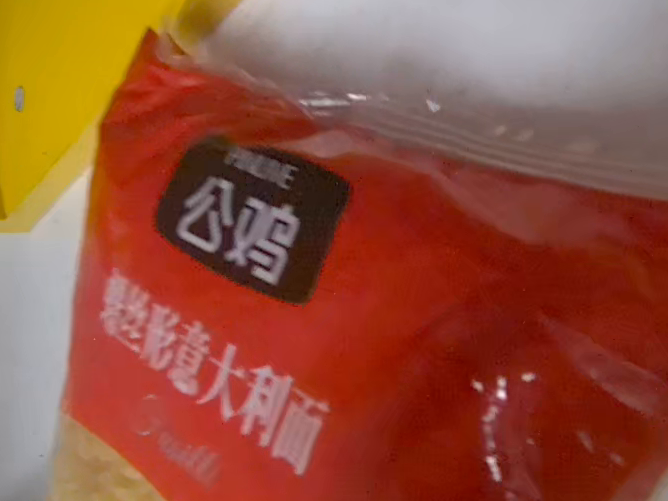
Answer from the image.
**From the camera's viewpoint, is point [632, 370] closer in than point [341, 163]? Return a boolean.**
True

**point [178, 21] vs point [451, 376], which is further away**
Point [178, 21] is further.

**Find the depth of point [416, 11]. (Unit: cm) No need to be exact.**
Estimated at 16 centimetres.

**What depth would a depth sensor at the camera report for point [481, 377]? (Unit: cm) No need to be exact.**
Somewhere near 11 centimetres.

